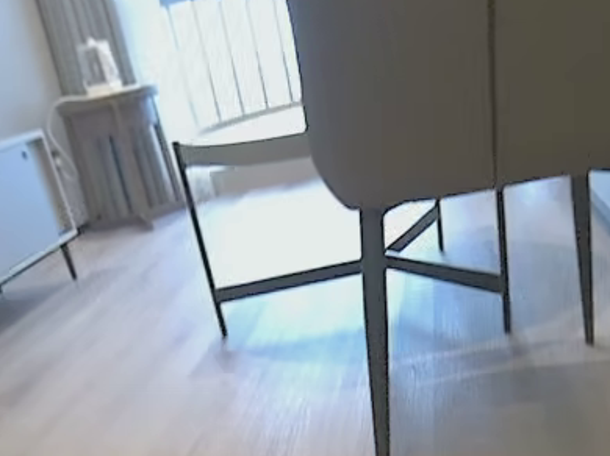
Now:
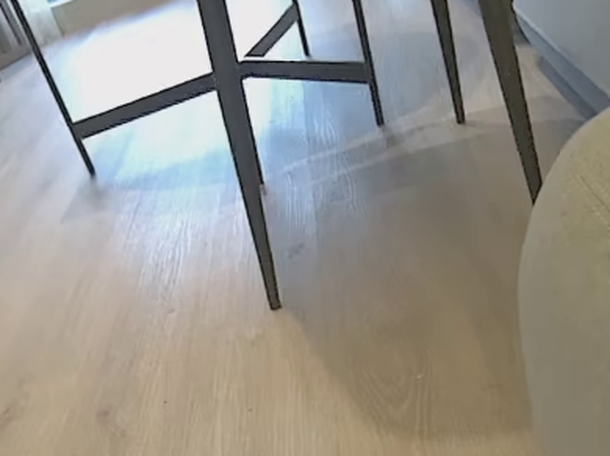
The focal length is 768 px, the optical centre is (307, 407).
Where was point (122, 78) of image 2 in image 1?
[263, 243]
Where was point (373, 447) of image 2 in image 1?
out of view
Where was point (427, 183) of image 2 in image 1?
[554, 405]
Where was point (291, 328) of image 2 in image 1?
out of view
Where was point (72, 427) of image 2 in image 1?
out of view
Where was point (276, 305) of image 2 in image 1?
out of view
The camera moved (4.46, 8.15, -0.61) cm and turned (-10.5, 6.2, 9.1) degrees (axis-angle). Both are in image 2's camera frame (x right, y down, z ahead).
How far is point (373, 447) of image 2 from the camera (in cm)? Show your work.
In image 1: out of view, so can't triangulate
Estimated depth: about 80.6 cm
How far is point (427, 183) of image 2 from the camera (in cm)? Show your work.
In image 1: (554, 405)
Lens distortion: small
Corrected for the turn = (554, 405) rotated by (10.5, -6.2, -9.1) degrees = (455, 232)
Disparity in y = 232 - 183 = 49 px
Pixels from centre = 232 - 407 = -175 px
Depth = (focal length * move down - pixels from centre * move ahead) / disparity = (768 * 8.15 - (-175) * (-0.61)) / 49 = (6259.2 - 106.75) / 49 = 6152.45 / 49 = 125.6 cm
